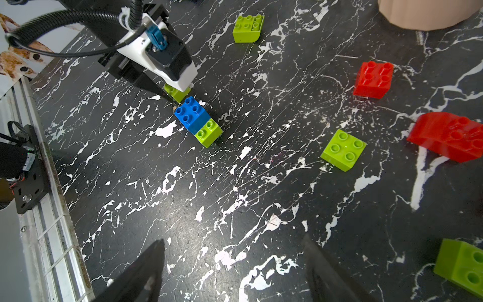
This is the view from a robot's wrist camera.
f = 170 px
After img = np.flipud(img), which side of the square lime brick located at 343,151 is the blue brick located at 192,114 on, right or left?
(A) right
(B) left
B
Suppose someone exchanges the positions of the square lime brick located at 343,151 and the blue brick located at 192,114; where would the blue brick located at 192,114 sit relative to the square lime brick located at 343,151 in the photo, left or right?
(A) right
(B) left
A
